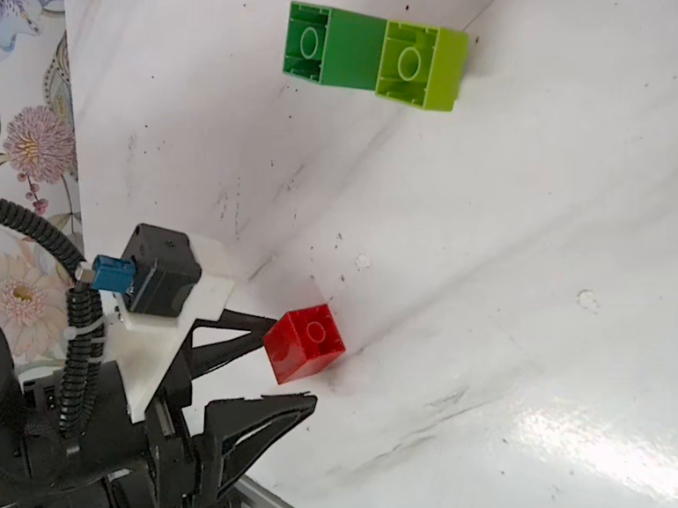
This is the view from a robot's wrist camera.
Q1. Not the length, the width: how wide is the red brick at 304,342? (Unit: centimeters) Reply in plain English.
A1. The red brick at 304,342 is roughly 4.9 centimeters across.

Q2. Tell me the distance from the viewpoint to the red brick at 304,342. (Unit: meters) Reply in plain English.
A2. The red brick at 304,342 sits 0.370 meters from the camera.

